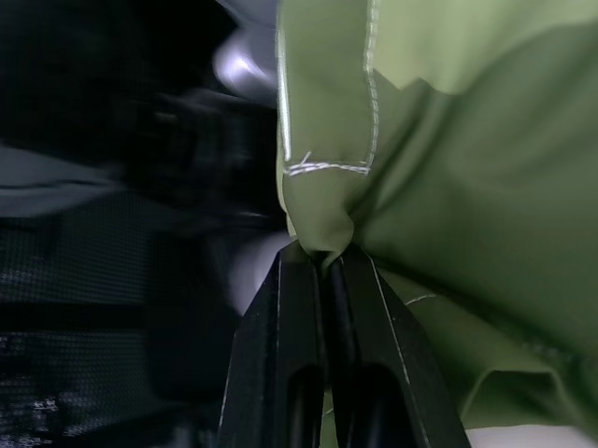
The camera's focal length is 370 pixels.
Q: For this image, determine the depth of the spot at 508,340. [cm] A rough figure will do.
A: 8 centimetres
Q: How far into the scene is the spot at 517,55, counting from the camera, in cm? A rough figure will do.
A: 8 centimetres
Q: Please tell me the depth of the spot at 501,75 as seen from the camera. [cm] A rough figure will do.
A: 8 centimetres
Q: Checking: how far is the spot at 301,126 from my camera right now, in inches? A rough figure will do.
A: 3 inches
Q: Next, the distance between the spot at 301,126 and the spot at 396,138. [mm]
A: 23 millimetres
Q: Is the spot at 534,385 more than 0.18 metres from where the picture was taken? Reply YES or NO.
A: NO
